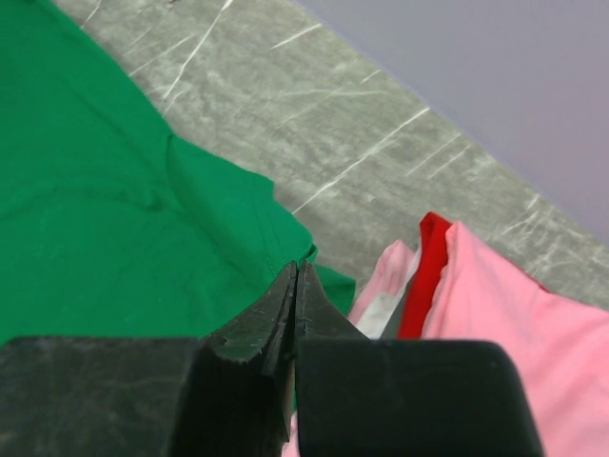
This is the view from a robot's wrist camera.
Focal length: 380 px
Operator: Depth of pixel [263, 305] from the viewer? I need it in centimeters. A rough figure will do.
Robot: Estimated at 10 centimeters.
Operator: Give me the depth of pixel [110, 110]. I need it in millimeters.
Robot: Its depth is about 331 millimeters.
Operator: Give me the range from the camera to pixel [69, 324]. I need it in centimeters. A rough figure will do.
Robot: Maybe 29 centimeters.
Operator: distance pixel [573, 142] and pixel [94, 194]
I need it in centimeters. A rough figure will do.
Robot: ~44 centimeters
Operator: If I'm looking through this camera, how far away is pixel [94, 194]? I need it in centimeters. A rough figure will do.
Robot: Pixel [94, 194] sits about 31 centimeters away.
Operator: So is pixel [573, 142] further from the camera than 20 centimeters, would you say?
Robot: Yes.
